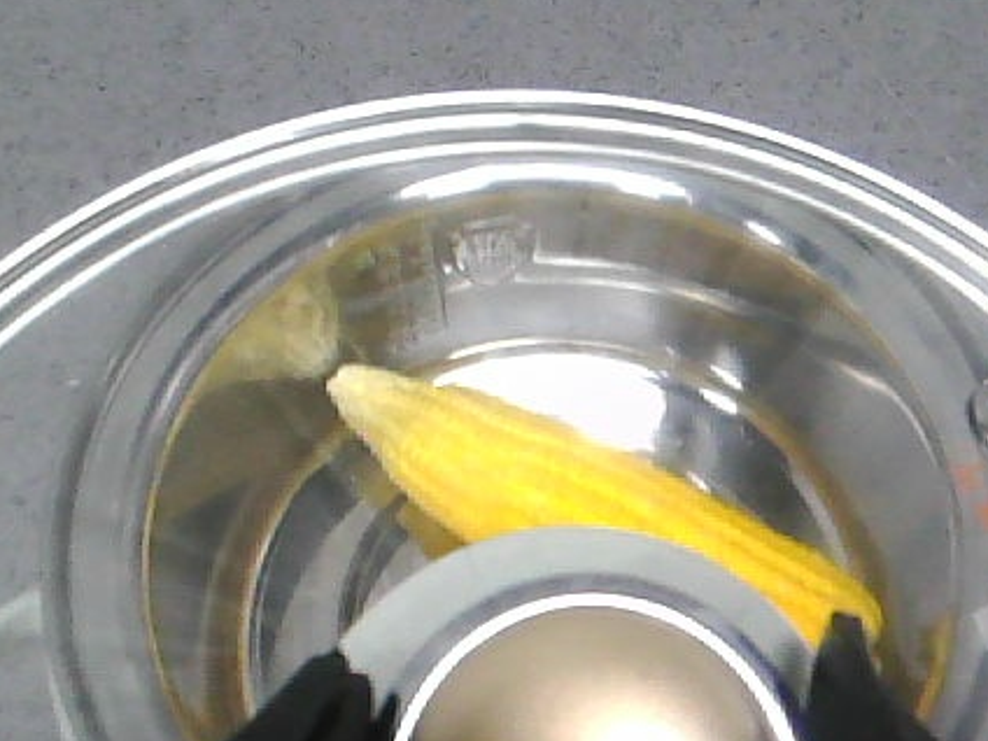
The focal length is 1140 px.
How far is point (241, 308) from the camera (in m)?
0.310
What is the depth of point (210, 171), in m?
0.197
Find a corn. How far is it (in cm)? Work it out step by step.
Pixel: (495, 469)
Endpoints: (340, 416), (880, 621)
Apparent size = sqrt((880 - 340)**2 + (621 - 416)**2) = 578 px
Actual size ~ 17.2 cm
Depth = focal length * actual size / apparent size = 1140 * 17.2 / 578 = 33.9 cm
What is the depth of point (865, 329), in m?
0.321
